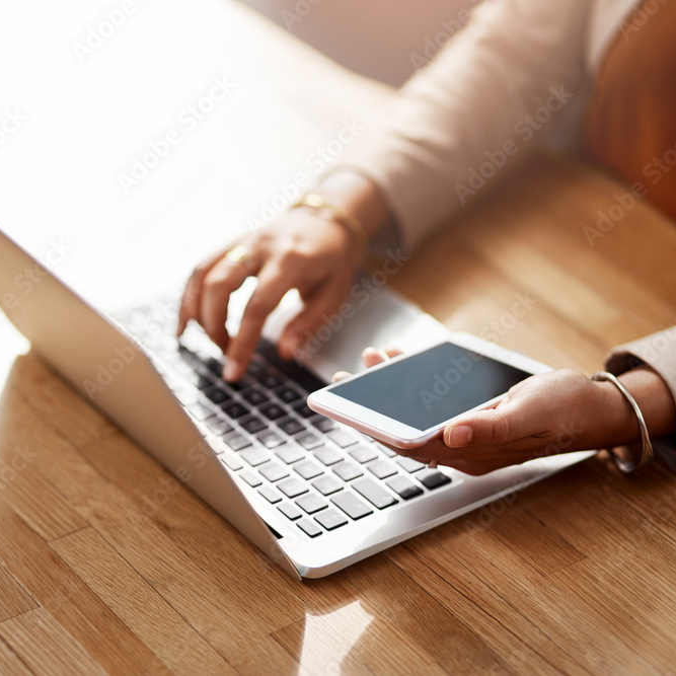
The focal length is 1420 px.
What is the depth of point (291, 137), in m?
1.161
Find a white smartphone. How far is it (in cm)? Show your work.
Pixel: (424, 390)
Edges: (318, 412), (547, 366)
Size in the image = √((547 - 318)² + (412 - 366)²) = 234 px
Physical size ≈ 12.6 cm
Depth = focal length · physical size / size in the image = 1420 · 12.6 / 234 = 76.5 cm
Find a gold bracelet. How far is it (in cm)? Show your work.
Pixel: (640, 421)
Edges: (610, 373), (640, 467)
Size in the image = √((640 - 610)² + (467 - 373)²) = 99 px
Physical size ≈ 5.4 cm
Depth = focal length · physical size / size in the image = 1420 · 5.4 / 99 = 77.5 cm
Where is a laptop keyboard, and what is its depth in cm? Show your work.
Pixel: (289, 438)
Edges: (128, 322), (398, 505)
Size in the image = √((398 - 128)² + (505 - 322)²) = 326 px
Physical size ≈ 18.0 cm
Depth = focal length · physical size / size in the image = 1420 · 18.0 / 326 = 78.4 cm
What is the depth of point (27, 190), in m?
1.123
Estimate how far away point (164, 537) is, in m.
0.736
